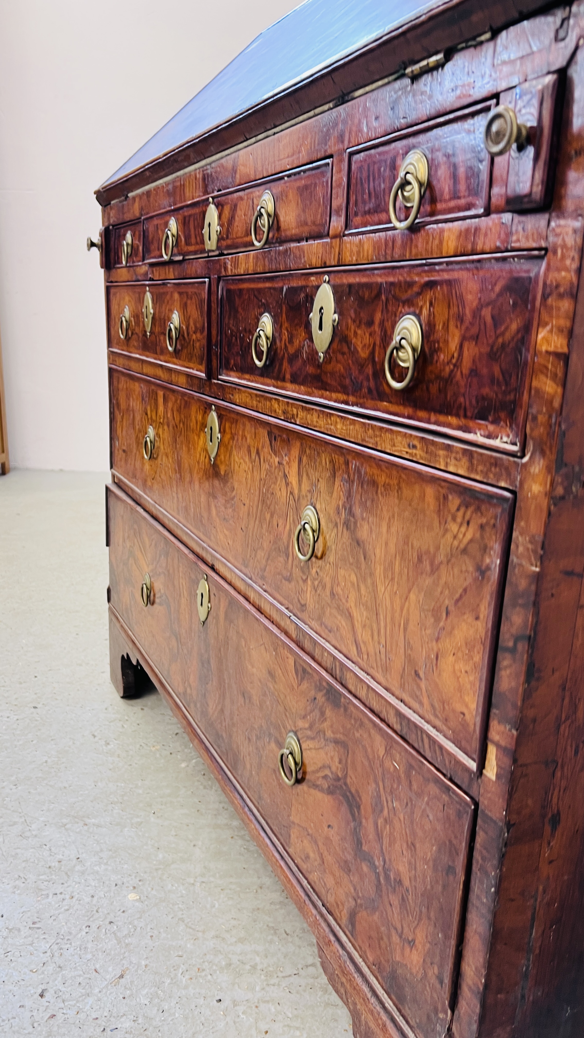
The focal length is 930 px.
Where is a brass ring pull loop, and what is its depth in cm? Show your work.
Location: (410, 188)
Edge pixels: (399, 230), (419, 149)
Size in the image = √((419 − 399)² + (230 − 149)²) = 83 px
Physical size ≈ 6.1 cm
Distance = focal length × physical size ÷ size in the image = 930 × 6.1 ÷ 83 = 68.3 cm
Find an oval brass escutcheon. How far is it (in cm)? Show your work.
Location: (323, 318)
Edge pixels: (320, 360), (326, 275)
Size in the image = √((326 − 320)² + (360 − 275)²) = 85 px
Physical size ≈ 7.5 cm
Distance = focal length × physical size ÷ size in the image = 930 × 7.5 ÷ 85 = 82.1 cm
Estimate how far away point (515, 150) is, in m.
0.608
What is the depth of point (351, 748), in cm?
85.0
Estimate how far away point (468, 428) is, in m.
0.676
